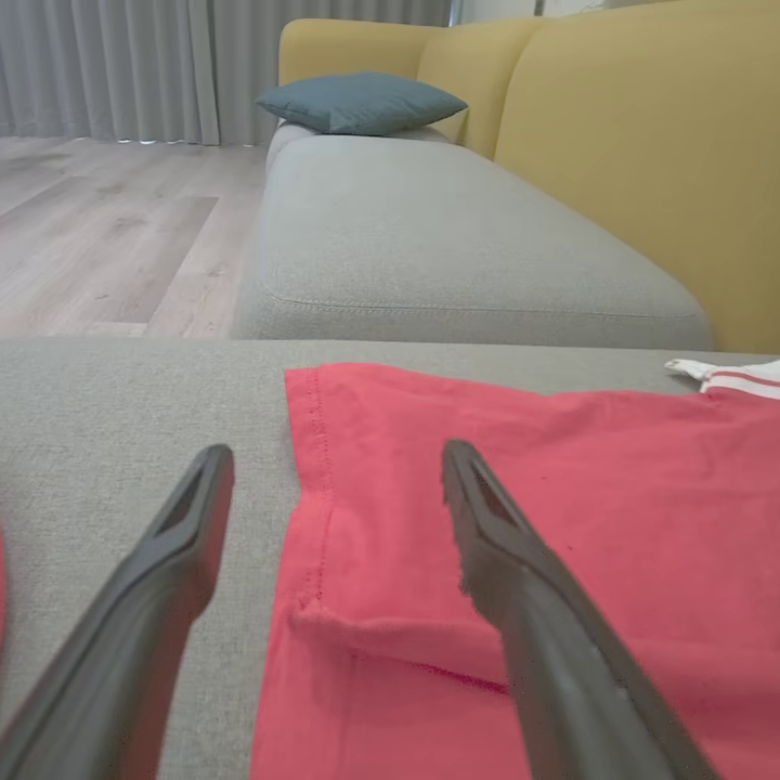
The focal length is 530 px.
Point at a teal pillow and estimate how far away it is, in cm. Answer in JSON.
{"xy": [356, 104], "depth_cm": 148.2}
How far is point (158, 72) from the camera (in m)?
3.163
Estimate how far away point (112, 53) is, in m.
3.102
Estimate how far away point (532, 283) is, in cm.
59.7
